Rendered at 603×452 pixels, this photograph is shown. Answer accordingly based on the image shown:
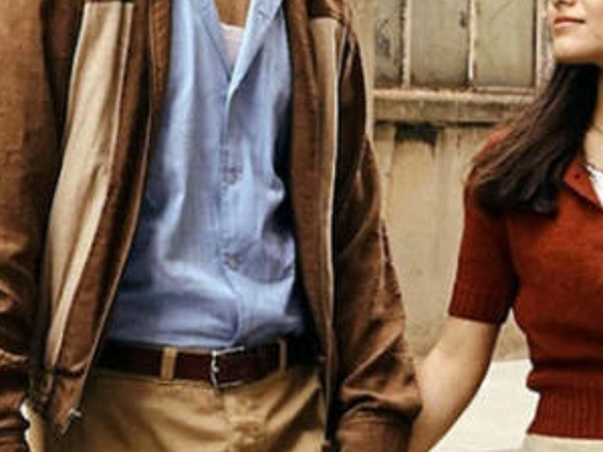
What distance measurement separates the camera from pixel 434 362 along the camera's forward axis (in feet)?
14.5

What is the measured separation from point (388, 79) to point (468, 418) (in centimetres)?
327

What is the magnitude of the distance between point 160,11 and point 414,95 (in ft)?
41.1

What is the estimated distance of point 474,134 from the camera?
16.8 m

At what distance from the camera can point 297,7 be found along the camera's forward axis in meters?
4.12

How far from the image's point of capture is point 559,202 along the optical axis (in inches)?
173

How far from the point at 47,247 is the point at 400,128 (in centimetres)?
1251

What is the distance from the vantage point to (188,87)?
13.0 feet

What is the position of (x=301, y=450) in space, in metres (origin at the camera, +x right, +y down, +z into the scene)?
(0.00, 0.32, 4.06)

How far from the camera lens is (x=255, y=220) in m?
4.00

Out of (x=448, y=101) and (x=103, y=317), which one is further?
(x=448, y=101)

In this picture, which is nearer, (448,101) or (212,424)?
(212,424)

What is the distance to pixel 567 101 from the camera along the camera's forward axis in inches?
176

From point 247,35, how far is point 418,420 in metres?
0.67

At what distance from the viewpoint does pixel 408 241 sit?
54.0 feet

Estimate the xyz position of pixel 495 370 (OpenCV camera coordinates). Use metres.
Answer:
(1.11, 0.83, 16.38)

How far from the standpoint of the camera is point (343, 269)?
4.21 metres

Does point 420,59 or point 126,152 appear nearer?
point 126,152

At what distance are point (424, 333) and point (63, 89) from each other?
42.3 ft

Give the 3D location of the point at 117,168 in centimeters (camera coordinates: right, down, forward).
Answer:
(-25, -8, 386)

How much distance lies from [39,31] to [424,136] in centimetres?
1269
